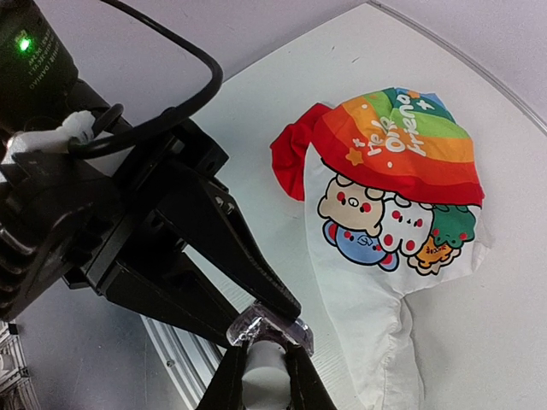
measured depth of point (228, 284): 46 centimetres
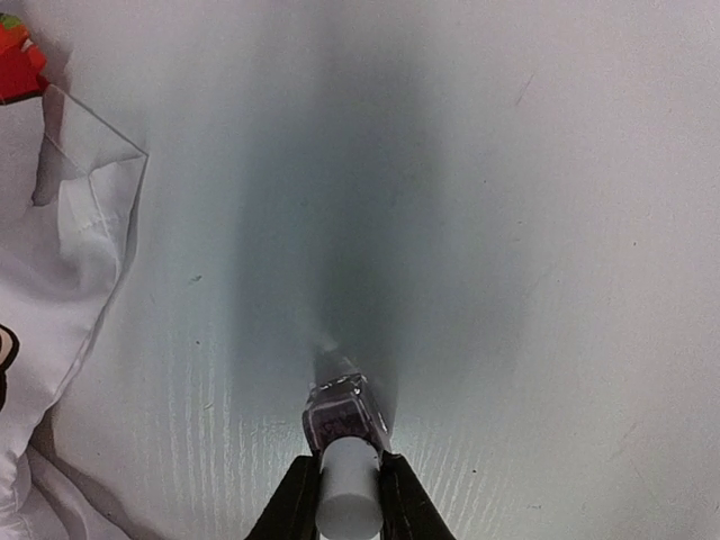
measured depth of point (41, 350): 11 centimetres
